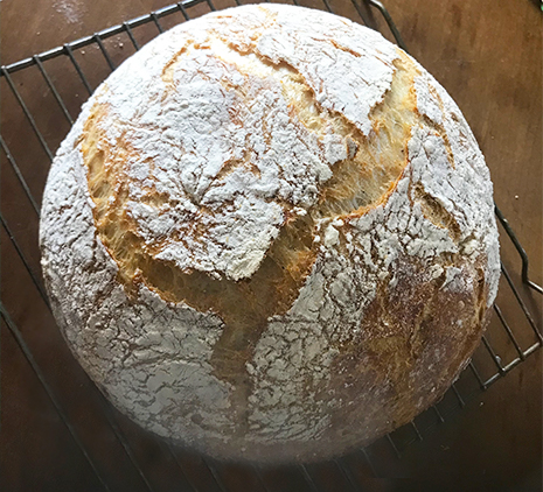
Q: How much distance separates the camera from the loaf of bread at (x=271, y=234) (millimetres)? No need to be exact. Answer in JSON.
A: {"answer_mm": 423}
Q: pixel (x=331, y=35) further than 800mm from cam
Answer in JSON.
A: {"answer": false}
Q: From the camera, how far is pixel (x=258, y=269) (millimetres)? No need to be exact. Answer in JSON.
A: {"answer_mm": 426}
